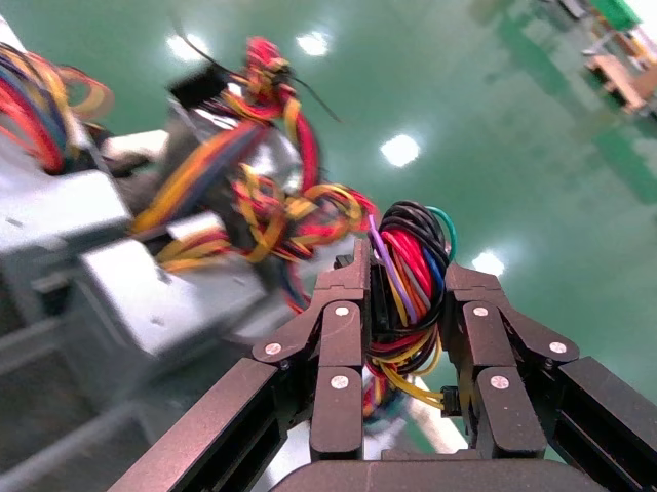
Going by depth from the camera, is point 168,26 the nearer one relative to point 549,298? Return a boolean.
true

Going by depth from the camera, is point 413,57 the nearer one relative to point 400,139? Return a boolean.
false

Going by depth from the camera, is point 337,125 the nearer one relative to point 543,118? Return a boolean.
true

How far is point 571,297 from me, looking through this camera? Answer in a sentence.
Looking through the camera, point 571,297 is about 2.55m away.

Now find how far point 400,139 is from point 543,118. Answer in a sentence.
The Euclidean distance from point 543,118 to point 400,139 measures 1.93m.

